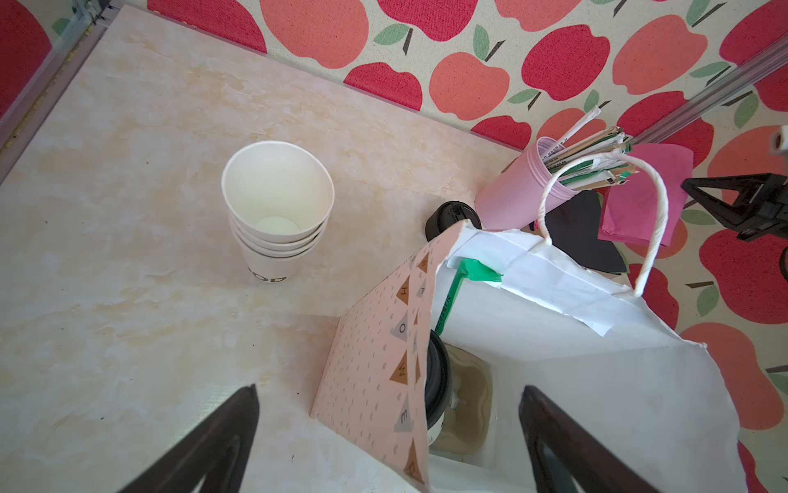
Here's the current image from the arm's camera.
Would a 20 cm advance of the TCP along its approach vector fall short of the gift bag near (567, 332)? Return a boolean.
Answer:
false
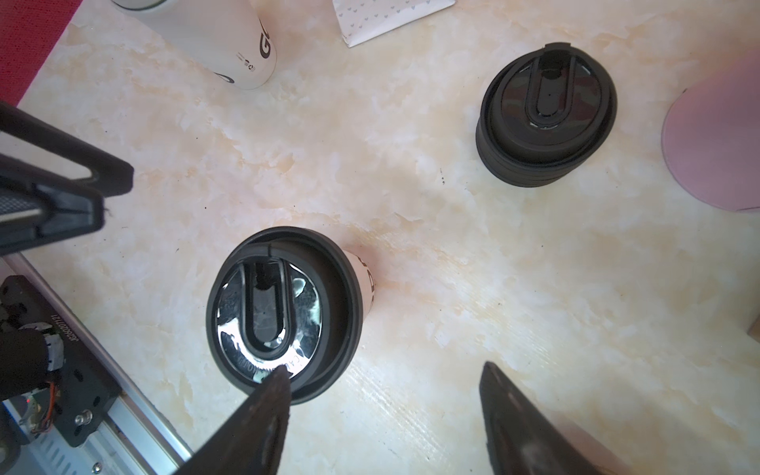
Would a 30 cm advance of the TCP along its approach vector fall short of the top lid near (552, 107)? Return a boolean.
Answer:
false
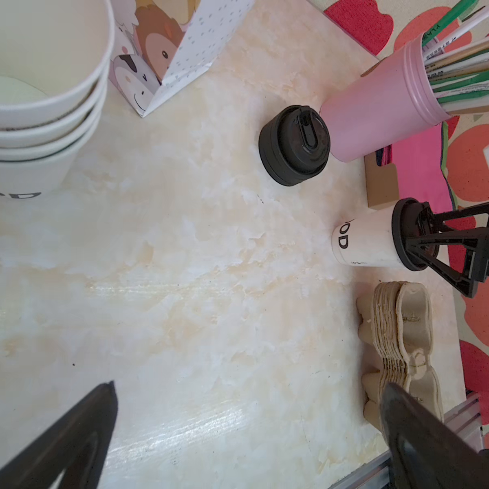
Would a 67 cm advance of the TCP along its approach vector fall short of the pink tumbler near (388, 106)? Return a boolean.
Answer:
false
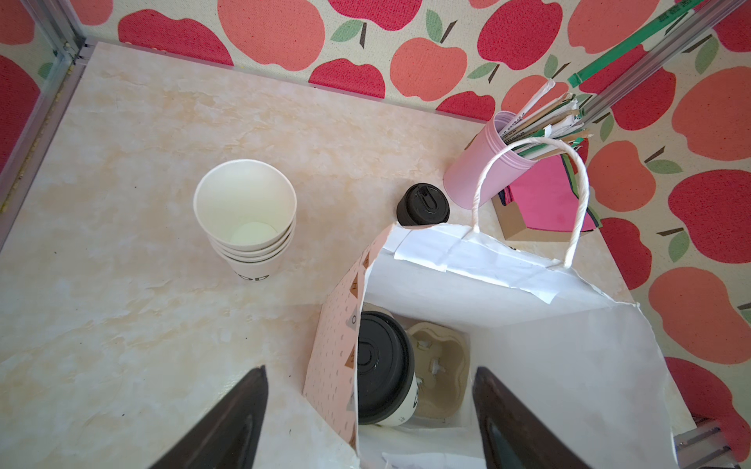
Would a 7 cm advance of the TCP along its approach vector fall short of the paper bag near (567, 344)? Return a boolean.
Answer:
true
